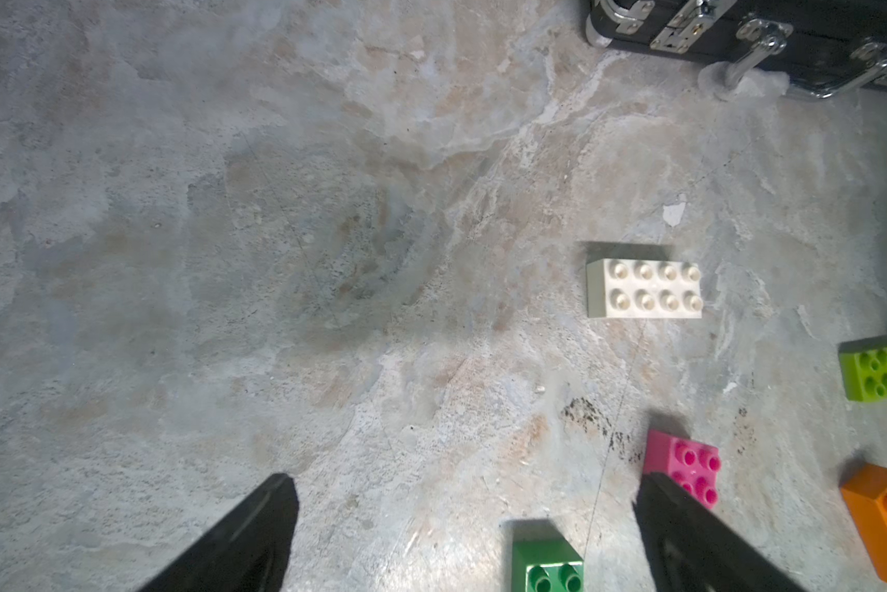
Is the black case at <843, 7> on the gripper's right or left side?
right

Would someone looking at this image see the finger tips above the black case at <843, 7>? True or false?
False

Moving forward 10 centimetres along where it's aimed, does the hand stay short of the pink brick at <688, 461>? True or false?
False

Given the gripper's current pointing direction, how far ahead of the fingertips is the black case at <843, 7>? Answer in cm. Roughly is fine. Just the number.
19

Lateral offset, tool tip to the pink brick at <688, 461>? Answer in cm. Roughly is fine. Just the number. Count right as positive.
12

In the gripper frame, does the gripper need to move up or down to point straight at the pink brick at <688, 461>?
down

